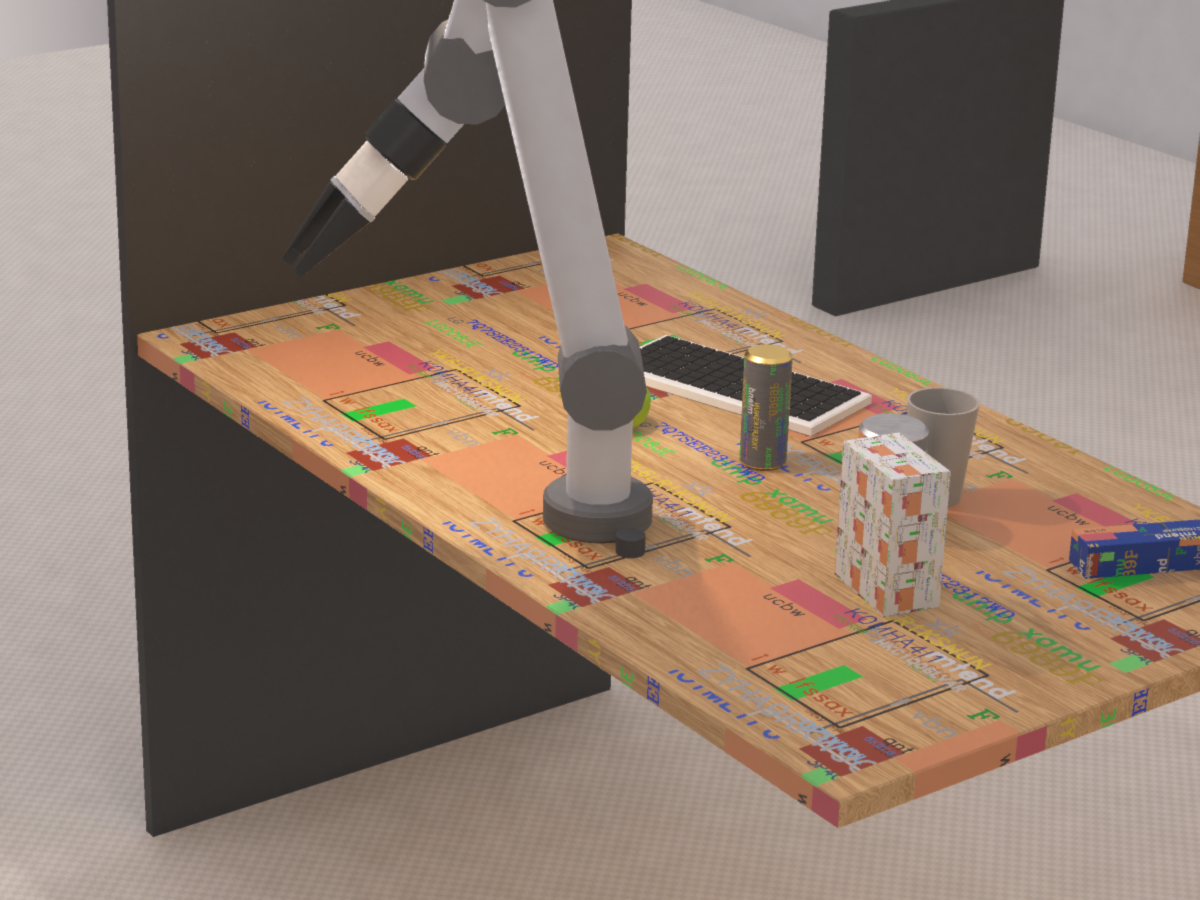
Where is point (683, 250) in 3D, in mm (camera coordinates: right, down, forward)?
(182, -434, 5895)

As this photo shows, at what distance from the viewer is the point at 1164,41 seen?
21.581 feet

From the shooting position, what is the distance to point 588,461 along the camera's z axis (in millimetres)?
2822

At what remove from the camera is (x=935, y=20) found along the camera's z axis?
5419 millimetres

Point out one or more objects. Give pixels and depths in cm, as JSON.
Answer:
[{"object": "box", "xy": [892, 523], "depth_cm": 265.3}, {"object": "cap", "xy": [630, 543], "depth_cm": 279.6}]

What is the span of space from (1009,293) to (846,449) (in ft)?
10.04

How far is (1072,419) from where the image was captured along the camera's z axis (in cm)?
506.8

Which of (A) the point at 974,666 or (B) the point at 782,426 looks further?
(B) the point at 782,426

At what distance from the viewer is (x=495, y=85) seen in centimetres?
269.5

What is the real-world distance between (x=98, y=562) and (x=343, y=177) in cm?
179.5

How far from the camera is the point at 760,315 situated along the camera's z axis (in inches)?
136.75

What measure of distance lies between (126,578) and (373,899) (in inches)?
40.65

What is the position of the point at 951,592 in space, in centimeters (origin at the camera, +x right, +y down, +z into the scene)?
(35.7, 14.5, 274.9)

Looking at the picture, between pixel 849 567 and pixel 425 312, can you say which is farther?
pixel 425 312

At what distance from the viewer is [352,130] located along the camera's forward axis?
344.1cm

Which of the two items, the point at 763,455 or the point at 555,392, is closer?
the point at 763,455

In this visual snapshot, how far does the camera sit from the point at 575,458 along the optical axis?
2831 millimetres

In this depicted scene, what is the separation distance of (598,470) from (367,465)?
31.3 cm
